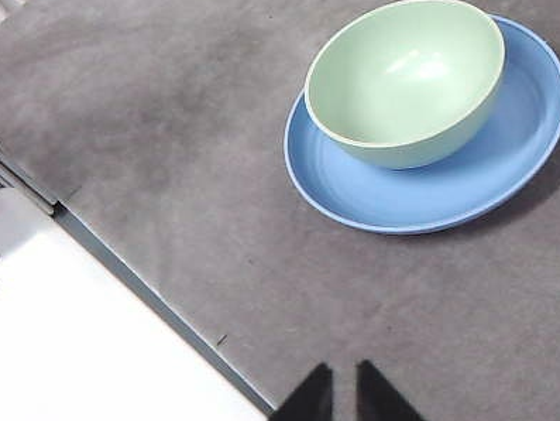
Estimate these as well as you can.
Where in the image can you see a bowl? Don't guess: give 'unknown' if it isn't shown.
[405, 76]
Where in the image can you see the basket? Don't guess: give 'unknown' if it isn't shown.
unknown
